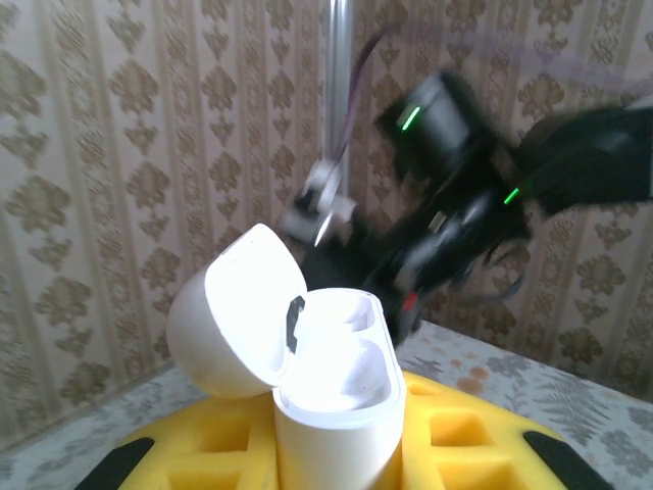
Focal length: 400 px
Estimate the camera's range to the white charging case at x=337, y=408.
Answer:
Approximately 6.1 centimeters.
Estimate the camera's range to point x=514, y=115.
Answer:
Approximately 66.0 centimeters.
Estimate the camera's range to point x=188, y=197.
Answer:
Approximately 64.9 centimeters.
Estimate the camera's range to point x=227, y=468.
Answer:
Approximately 5.6 centimeters.
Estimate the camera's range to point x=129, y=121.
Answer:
Approximately 54.9 centimeters.
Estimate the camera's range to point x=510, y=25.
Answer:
Approximately 62.9 centimeters.
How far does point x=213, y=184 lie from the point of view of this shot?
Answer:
Approximately 68.3 centimeters.
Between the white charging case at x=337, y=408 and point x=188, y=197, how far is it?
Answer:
Approximately 64.1 centimeters.
